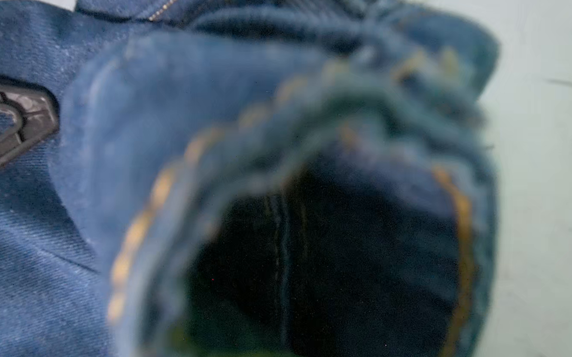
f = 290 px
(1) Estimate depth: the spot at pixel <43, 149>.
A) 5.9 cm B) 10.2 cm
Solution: B) 10.2 cm
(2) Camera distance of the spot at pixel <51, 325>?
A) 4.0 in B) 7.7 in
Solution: A) 4.0 in
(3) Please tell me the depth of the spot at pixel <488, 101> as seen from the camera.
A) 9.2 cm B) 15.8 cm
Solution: A) 9.2 cm
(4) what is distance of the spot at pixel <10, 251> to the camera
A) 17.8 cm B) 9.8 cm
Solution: B) 9.8 cm
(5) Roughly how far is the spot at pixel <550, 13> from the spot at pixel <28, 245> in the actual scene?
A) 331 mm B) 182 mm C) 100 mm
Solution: B) 182 mm
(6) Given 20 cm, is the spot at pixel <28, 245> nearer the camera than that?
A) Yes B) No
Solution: A) Yes
